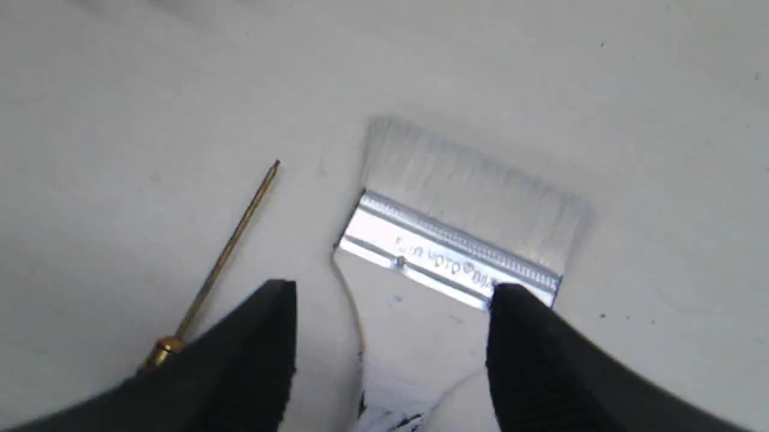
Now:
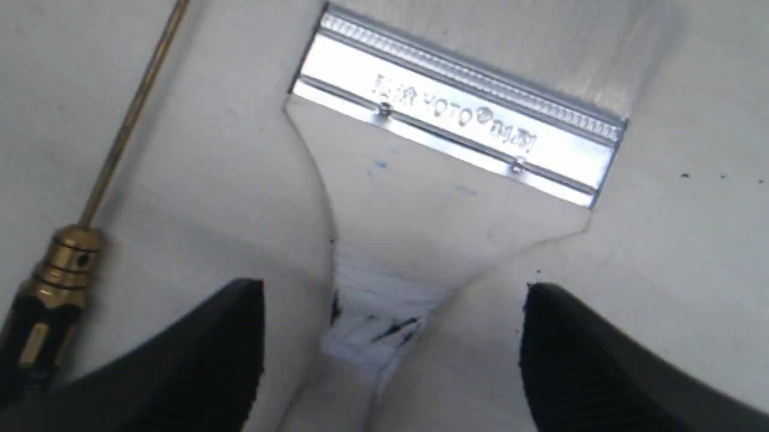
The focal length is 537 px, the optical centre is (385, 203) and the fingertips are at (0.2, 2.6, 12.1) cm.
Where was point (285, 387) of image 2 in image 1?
out of view
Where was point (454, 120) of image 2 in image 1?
[448, 270]
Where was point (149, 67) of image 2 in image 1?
[240, 223]
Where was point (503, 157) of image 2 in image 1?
[481, 297]
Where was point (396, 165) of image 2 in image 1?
[408, 300]
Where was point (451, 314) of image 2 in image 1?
[444, 413]
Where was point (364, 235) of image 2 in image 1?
[383, 349]
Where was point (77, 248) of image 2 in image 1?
[172, 351]
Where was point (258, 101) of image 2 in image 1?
[310, 251]
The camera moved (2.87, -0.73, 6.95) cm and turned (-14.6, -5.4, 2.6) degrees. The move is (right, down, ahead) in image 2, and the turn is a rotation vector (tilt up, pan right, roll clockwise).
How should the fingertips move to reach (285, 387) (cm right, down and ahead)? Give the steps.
Match in image 1: out of view, so can't triangulate
Estimated depth ≈ 15.9 cm
Right of the camera = (x - centre x) · depth / focal length = (285 - 385) · 15.9 / 537 = -3.0 cm
Down from the camera = (y - centre y) · depth / focal length = (387 - 203) · 15.9 / 537 = 5.4 cm
From the fingertips = (right, down, depth) - fingertips = (-3.0, 5.4, 15.9) - (0.2, 2.6, 12.1) = (-3.2, 2.8, 3.8) cm
Between the fingers? no
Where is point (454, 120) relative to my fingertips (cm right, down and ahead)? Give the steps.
Match in image 1: (448, 270)
Lens distortion: small
With the camera's turn undone = (448, 270) rotated by (14.6, 5.4, -2.6) degrees = (500, 128)
Parallax in x = 500 - 454 = 46 px
Pixels from centre = 500 - 385 = 115 px
Depth = (focal length · move right - pixels from centre · move ahead) / parallax = (537 · 2.87 - 115 · 6.95) / 46 = (1541.19 - 799.25) / 46 = 741.94 / 46 = 16.1 cm
Right of the camera = (x - centre x) · depth / focal length = (454 - 385) · 16.1 / 537 = 2.1 cm
Down from the camera = (y - centre y) · depth / focal length = (120 - 203) · 16.1 / 537 = -2.5 cm
From the fingertips = (right, down, depth) - fingertips = (2.1, -2.5, 16.1) - (0.2, 2.6, 12.1) = (1.9, -5.1, 4.0) cm
Between the fingers? no
